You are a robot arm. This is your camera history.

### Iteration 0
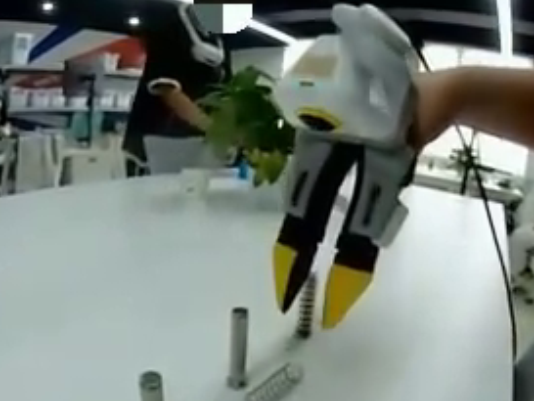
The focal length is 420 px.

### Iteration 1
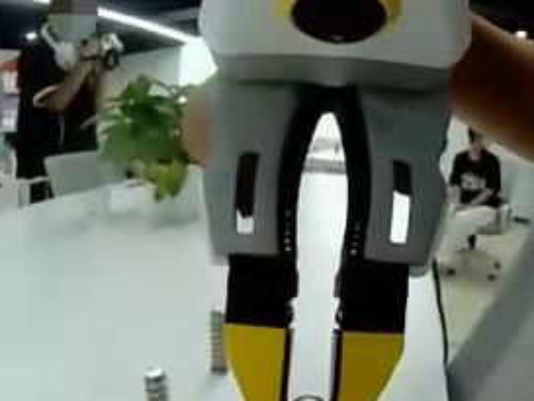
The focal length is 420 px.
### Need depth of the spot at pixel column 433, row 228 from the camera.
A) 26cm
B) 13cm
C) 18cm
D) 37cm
B) 13cm

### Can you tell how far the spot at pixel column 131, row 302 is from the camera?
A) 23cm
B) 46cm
B) 46cm

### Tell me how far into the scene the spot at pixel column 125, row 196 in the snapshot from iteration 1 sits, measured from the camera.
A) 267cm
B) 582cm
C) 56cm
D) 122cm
D) 122cm

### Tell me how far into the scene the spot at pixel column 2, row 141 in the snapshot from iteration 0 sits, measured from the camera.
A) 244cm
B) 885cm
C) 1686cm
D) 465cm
A) 244cm

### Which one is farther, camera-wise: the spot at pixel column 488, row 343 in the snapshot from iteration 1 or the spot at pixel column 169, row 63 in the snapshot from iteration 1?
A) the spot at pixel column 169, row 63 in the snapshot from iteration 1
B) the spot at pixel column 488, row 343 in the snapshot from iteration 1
A) the spot at pixel column 169, row 63 in the snapshot from iteration 1

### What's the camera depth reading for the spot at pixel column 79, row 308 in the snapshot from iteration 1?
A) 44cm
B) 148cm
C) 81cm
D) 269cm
A) 44cm

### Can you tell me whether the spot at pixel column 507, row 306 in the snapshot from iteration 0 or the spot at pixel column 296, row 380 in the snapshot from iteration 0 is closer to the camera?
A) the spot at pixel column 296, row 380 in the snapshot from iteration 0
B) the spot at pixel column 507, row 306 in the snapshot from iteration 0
A) the spot at pixel column 296, row 380 in the snapshot from iteration 0

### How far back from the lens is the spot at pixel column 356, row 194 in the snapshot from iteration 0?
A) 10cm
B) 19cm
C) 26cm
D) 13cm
C) 26cm

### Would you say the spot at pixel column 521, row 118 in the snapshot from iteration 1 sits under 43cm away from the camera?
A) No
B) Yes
B) Yes

